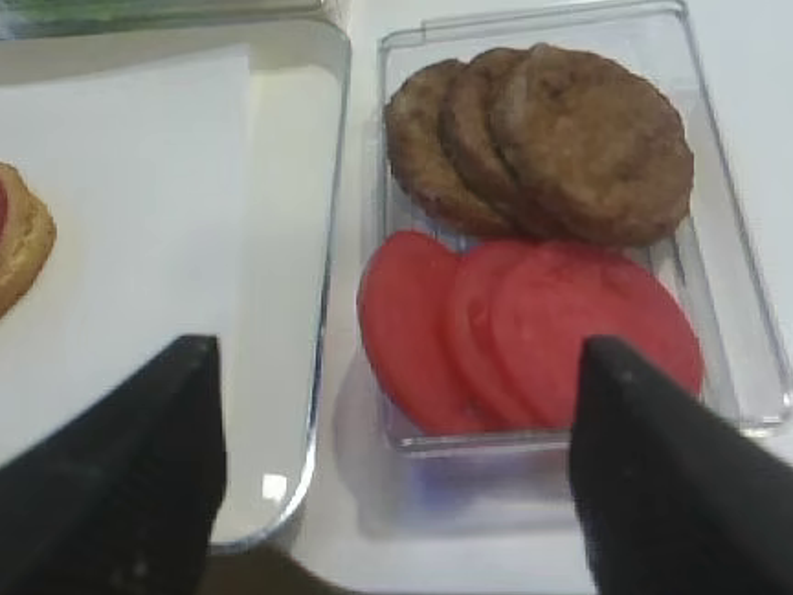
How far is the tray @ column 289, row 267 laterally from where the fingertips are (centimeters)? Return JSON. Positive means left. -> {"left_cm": 4.7}
